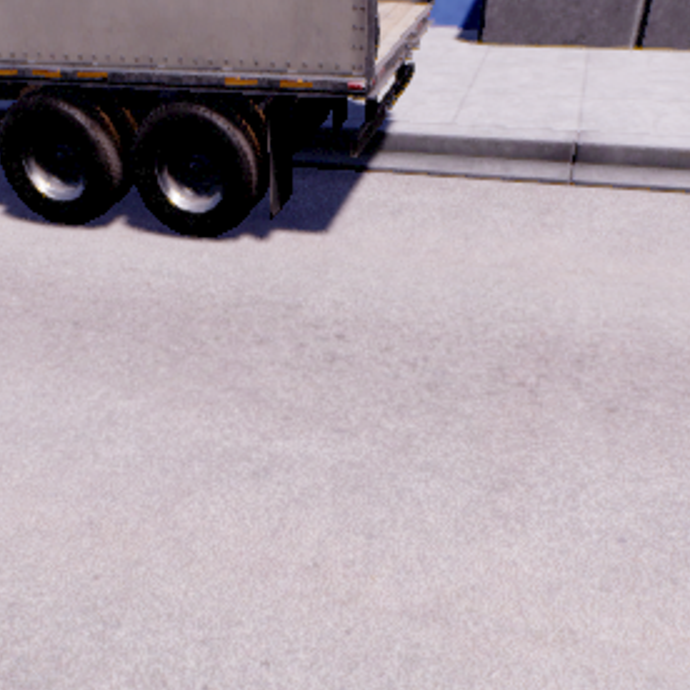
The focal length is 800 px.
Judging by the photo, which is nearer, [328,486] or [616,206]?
[328,486]

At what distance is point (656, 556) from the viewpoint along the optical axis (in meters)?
3.91

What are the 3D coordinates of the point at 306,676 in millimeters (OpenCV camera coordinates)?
(-166, 1426, 3228)

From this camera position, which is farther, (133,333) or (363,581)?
(133,333)

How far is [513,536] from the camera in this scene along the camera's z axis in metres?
4.01

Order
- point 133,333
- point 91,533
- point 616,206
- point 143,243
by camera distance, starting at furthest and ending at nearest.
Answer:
point 616,206 → point 143,243 → point 133,333 → point 91,533

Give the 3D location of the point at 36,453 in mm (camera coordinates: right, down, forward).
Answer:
(-1824, 651, 4556)

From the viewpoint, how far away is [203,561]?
12.5 ft

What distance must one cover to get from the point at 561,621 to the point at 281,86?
4423 mm

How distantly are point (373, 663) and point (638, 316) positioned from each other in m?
3.66

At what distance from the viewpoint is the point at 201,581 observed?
3.70 metres

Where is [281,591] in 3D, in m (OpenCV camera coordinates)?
(-0.31, 1.18, 3.65)

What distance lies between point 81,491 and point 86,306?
7.28 ft

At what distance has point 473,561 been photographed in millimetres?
3852

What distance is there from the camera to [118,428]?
4.78m

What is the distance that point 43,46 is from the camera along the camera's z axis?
665 cm

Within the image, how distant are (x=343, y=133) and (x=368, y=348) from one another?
12.9 feet

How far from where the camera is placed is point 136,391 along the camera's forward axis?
514 centimetres

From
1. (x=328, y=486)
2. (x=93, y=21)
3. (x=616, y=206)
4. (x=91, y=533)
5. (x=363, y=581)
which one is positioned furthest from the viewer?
(x=616, y=206)

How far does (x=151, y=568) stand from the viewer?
3.76 meters

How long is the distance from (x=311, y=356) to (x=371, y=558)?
1.95 m

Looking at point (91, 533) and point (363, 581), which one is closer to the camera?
point (363, 581)

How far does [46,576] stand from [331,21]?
14.0 feet
